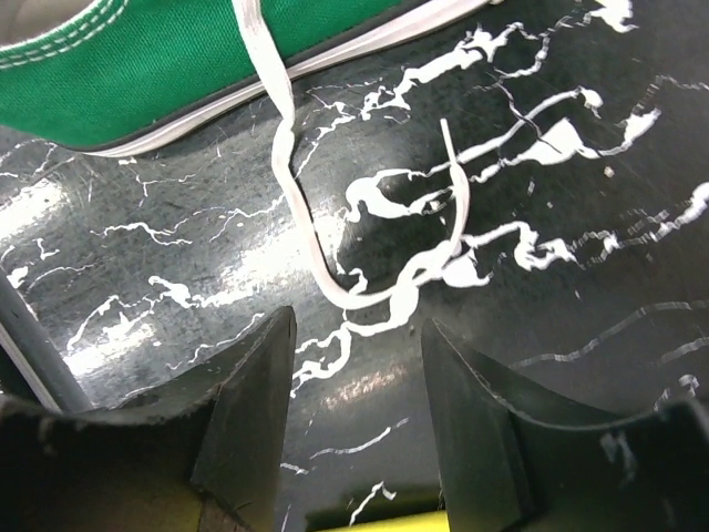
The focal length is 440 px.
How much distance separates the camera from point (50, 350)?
0.730 ft

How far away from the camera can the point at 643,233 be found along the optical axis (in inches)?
6.71

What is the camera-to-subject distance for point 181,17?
0.130m

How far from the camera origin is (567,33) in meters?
0.157

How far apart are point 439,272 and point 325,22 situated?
103 millimetres

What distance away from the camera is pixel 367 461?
0.699 feet

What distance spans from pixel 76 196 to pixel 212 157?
70 mm

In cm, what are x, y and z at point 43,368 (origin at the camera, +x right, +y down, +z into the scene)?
(-16.8, 5.2, 22.8)

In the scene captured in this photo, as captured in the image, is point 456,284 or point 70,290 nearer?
point 456,284

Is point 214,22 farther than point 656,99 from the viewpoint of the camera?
No

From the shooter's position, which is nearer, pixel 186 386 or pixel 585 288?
pixel 186 386

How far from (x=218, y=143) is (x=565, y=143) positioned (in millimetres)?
140

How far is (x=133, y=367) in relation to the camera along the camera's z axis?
0.217m

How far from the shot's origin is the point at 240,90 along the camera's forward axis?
0.155 metres

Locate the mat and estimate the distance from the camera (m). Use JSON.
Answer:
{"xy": [360, 366], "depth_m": 0.201}

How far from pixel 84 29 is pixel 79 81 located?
0.016 m

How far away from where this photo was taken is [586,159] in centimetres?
16.7

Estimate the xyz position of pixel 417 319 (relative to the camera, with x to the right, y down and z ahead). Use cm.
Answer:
(2.6, 2.2, 19.2)
